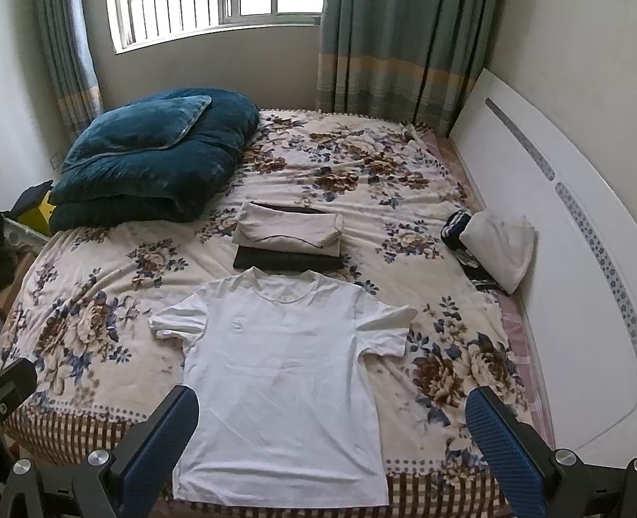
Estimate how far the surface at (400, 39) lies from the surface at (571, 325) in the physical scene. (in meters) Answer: 1.693 m
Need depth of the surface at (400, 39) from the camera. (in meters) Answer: 1.503 m
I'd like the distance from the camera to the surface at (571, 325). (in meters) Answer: 0.740 m
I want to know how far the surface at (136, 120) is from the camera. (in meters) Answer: 1.185 m
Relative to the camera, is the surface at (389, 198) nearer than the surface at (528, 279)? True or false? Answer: false
